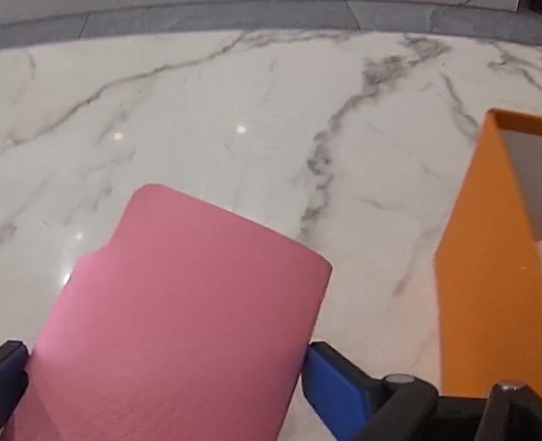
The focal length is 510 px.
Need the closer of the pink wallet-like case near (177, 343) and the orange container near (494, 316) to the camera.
The pink wallet-like case.
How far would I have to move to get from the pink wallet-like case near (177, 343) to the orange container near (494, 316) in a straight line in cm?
15.5 cm.
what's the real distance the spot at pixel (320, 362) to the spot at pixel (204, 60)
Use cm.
41.5 cm.
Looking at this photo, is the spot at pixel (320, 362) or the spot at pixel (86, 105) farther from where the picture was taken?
The spot at pixel (86, 105).
